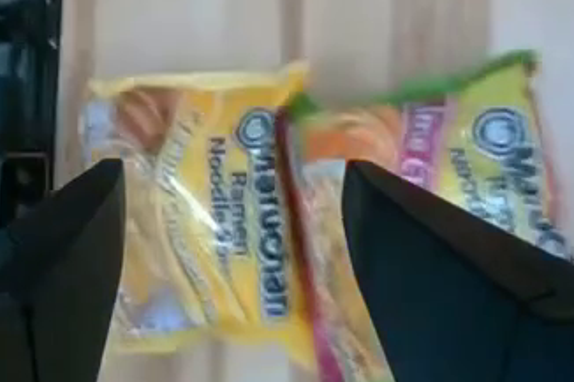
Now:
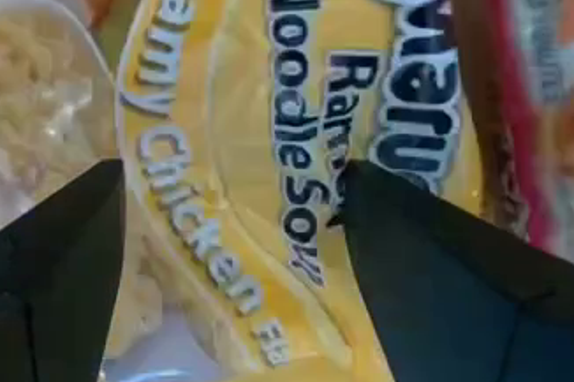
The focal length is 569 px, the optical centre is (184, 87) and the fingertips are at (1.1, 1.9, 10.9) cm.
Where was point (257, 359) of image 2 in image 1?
[204, 318]
